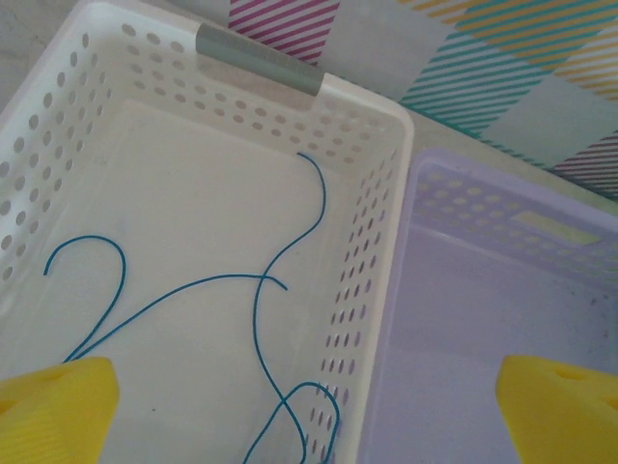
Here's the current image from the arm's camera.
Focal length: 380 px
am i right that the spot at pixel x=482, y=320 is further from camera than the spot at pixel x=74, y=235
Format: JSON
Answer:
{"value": true}
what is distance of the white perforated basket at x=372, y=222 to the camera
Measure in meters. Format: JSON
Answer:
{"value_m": 0.245}
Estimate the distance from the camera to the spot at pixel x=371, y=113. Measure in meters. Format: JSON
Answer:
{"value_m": 0.242}
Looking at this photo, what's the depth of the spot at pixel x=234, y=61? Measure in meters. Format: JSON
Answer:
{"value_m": 0.233}
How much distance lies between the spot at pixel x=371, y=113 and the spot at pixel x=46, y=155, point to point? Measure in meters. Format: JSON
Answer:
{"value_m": 0.195}
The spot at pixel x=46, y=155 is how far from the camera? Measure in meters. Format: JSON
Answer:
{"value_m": 0.215}
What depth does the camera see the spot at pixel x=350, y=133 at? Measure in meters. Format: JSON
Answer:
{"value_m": 0.265}
